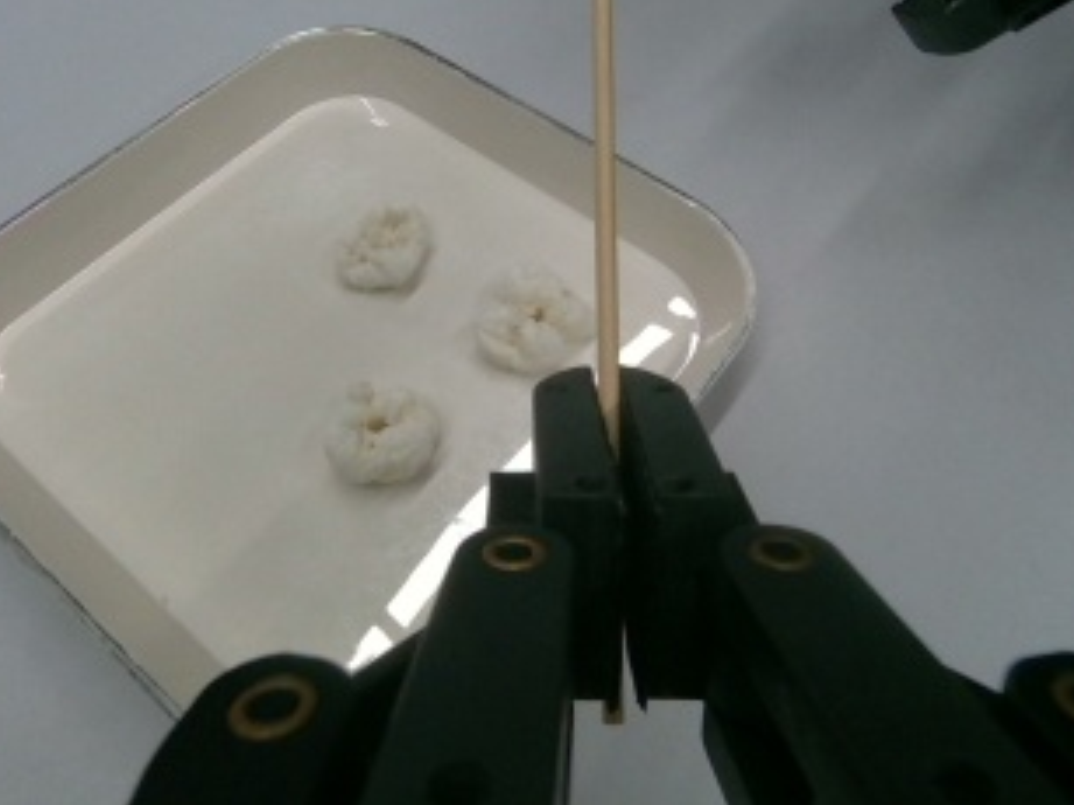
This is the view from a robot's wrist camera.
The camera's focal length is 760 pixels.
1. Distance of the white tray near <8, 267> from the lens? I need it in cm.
17.8
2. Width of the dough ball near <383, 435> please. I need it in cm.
2.2
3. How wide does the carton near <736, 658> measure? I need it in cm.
Carton not found
